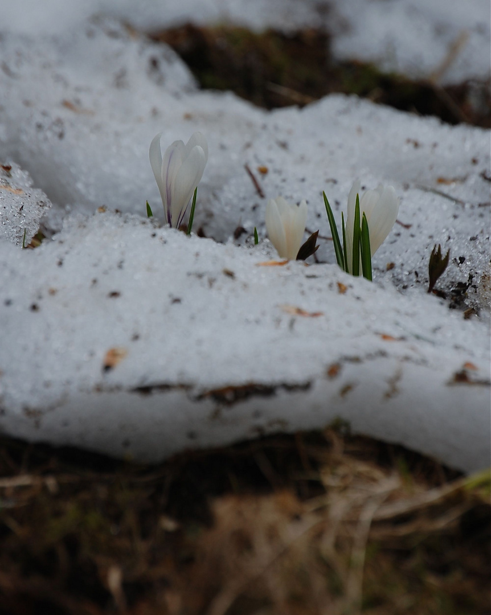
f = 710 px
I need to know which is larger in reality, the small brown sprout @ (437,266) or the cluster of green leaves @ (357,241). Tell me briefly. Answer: The cluster of green leaves wins.
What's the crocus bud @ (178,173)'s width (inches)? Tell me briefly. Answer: I'd estimate 0.9 inches.
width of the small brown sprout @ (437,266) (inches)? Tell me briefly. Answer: About 0.3 inches.
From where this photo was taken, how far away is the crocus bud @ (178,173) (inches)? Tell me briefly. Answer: Approximately 12.7 inches.
